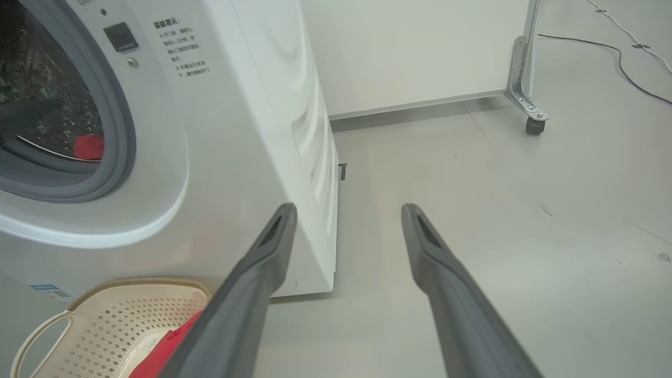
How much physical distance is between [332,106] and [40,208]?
73.1cm

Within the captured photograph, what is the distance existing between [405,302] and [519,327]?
0.180 m

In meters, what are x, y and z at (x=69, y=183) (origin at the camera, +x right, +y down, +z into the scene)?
(-0.363, -0.008, 0.355)

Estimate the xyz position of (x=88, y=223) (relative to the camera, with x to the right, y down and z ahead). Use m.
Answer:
(-0.371, 0.052, 0.389)

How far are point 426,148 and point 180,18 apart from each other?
28.21 inches

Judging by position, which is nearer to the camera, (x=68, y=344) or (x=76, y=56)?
(x=76, y=56)

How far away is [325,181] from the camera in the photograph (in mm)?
584

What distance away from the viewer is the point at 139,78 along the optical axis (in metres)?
0.263

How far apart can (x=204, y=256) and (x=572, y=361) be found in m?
0.565

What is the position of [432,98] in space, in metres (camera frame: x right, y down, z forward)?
(0.306, -0.291, 0.873)

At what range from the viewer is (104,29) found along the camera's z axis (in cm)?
23.6

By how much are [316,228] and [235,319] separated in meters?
0.376

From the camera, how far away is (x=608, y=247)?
0.477m

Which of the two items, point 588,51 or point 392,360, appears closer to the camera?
point 392,360

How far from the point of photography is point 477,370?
5.5 centimetres

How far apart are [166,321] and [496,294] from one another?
23.82 inches

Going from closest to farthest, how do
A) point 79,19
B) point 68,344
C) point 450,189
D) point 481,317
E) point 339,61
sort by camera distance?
1. point 481,317
2. point 79,19
3. point 68,344
4. point 450,189
5. point 339,61

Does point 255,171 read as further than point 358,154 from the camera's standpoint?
No

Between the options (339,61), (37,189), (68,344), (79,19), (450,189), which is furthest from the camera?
(339,61)

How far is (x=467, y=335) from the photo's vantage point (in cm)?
6.3

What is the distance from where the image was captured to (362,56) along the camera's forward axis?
0.798 m

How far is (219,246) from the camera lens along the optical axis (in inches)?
15.39

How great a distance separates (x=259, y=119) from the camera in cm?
27.9
